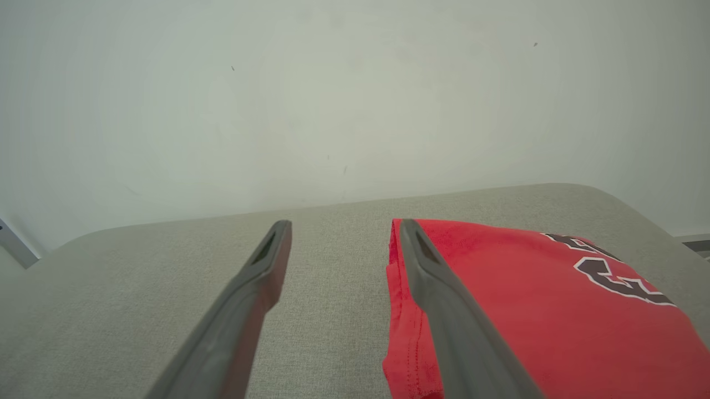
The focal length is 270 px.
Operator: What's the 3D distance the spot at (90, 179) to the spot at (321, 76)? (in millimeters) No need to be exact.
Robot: Around 664 mm, point to point.
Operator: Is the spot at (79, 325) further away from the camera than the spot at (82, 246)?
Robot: No.
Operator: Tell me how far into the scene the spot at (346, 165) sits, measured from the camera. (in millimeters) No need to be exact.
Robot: The camera is 605 mm from the spot at (346, 165).
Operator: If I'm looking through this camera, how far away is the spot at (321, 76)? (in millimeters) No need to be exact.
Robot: About 519 mm.
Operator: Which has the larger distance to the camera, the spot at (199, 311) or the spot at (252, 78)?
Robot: I think the spot at (252, 78).
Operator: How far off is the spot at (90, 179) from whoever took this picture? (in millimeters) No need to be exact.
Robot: Depth: 676 mm.
